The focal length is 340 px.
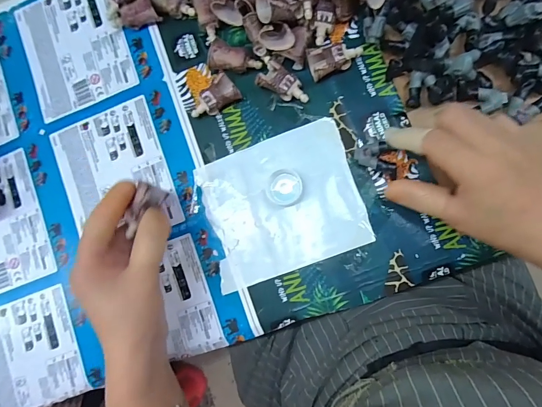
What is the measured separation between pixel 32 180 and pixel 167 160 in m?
0.145

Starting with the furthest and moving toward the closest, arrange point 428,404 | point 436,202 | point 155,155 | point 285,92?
point 155,155, point 285,92, point 436,202, point 428,404

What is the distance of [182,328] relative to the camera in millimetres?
326

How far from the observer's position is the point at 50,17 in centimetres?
37.6

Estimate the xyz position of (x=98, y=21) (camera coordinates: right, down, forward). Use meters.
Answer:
(-0.178, -0.188, 0.367)

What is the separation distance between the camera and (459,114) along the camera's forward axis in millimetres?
241

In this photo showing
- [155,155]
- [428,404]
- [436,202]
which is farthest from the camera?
[155,155]

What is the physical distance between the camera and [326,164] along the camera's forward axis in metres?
0.311

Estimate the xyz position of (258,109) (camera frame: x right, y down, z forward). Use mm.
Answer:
(-11, -89, 328)

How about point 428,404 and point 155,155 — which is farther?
point 155,155

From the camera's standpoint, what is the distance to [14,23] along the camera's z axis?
15.09 inches

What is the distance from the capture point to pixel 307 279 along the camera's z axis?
1.004 ft

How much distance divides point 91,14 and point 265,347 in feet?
1.385

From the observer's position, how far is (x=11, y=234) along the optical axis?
1.203 feet

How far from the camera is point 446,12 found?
27.7 centimetres

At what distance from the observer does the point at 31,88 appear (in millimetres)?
374

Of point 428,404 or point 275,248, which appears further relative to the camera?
point 275,248

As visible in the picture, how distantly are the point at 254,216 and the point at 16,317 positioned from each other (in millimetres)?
263

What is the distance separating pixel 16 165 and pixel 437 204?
16.16 inches

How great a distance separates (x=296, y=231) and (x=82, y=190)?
22.1 centimetres

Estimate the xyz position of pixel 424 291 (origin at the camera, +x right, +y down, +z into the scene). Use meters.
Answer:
(0.168, 0.097, 0.365)

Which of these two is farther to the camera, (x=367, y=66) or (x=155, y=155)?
(x=155, y=155)

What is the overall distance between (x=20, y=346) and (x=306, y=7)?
42.2cm
